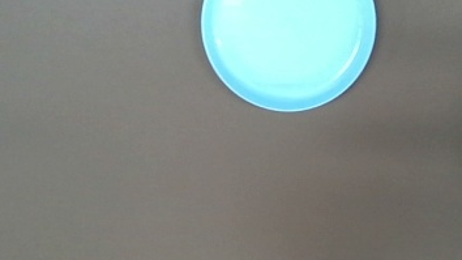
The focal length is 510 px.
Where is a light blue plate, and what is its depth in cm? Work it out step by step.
Position in the image: (290, 8)
Opposite edges: (201, 22), (375, 22)
Span in the image = 375 − 201 = 174 px
Real span ≈ 18.6 cm
Distance from the camera = focal length × real span / span in the image = 510 × 18.6 / 174 = 54.5 cm
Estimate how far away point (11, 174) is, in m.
0.609
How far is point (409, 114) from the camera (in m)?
0.580
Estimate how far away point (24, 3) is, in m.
0.557
